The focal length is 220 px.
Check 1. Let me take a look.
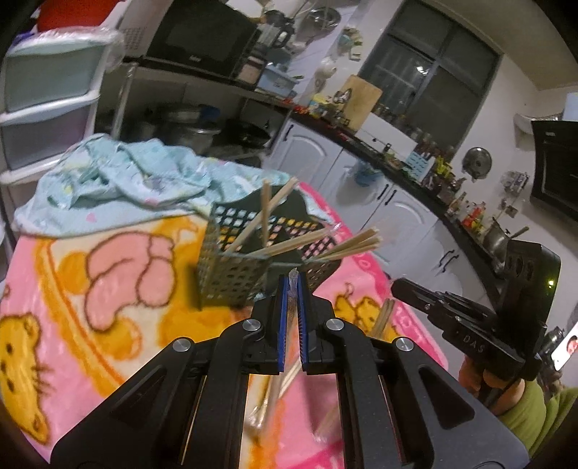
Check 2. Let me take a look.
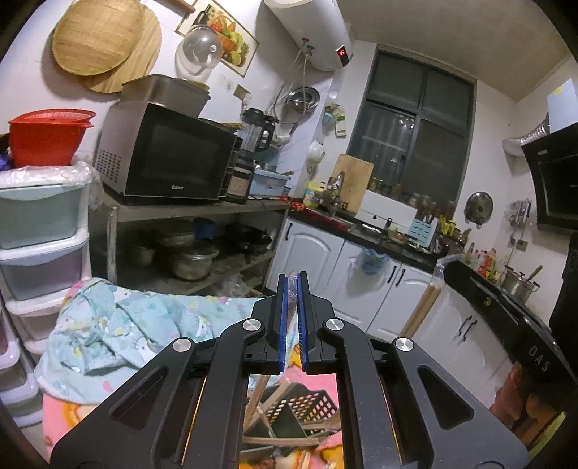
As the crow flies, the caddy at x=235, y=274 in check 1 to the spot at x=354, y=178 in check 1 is 129.3 cm.
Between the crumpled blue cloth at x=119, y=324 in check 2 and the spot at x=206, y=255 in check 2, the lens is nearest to the crumpled blue cloth at x=119, y=324 in check 2.
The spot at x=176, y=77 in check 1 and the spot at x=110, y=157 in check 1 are 33.6 cm apart.
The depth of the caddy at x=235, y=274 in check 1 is 24.1 cm.
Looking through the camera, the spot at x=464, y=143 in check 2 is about 150.5 cm away.
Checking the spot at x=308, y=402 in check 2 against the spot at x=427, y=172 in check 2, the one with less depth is the spot at x=308, y=402 in check 2.
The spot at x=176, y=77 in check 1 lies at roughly 48.1 cm from the camera.
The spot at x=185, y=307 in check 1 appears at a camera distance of 25.1 cm.
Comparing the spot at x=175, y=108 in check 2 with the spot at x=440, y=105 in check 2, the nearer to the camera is the spot at x=175, y=108 in check 2.
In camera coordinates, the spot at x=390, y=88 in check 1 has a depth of 162.3 cm.
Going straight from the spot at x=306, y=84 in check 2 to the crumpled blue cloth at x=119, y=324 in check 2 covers 194.7 cm.
